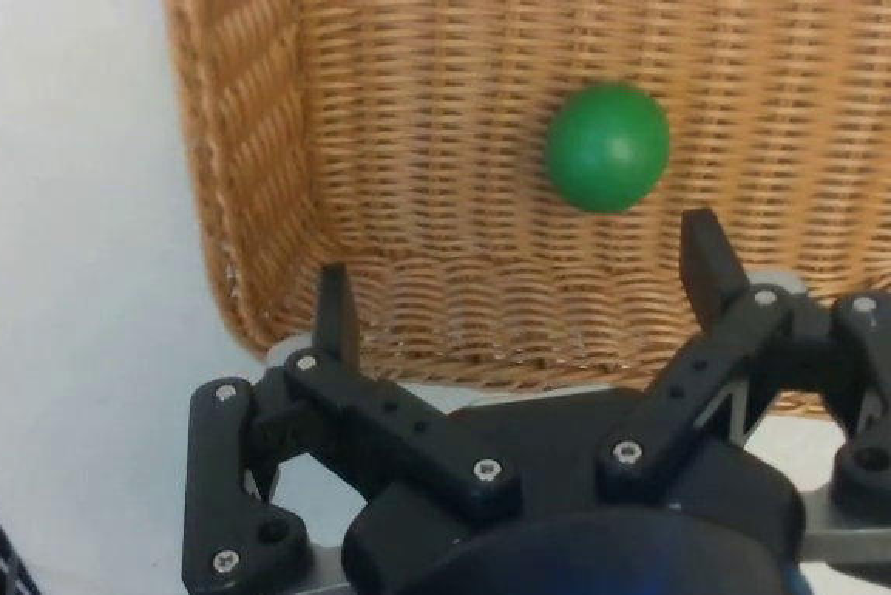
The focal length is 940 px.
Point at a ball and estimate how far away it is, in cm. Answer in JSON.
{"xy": [607, 146], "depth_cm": 32.6}
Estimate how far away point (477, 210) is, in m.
0.39
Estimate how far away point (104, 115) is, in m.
0.39
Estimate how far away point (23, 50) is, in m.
0.38
